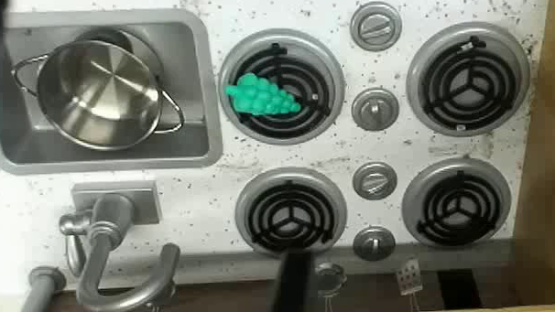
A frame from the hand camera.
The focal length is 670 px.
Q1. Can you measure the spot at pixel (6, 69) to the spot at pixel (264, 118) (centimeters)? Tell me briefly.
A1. Approximately 27.8 cm.

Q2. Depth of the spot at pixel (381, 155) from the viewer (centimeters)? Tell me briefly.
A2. Approximately 75.9 cm.

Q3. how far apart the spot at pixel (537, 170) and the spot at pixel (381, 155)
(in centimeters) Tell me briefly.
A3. Best guess: 17.5 cm.

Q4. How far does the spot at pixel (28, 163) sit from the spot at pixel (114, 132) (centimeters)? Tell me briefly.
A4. Approximately 10.4 cm.

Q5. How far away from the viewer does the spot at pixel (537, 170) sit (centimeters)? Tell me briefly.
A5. 71.0 cm from the camera.

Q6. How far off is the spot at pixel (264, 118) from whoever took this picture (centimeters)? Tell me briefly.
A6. Roughly 73.4 cm.

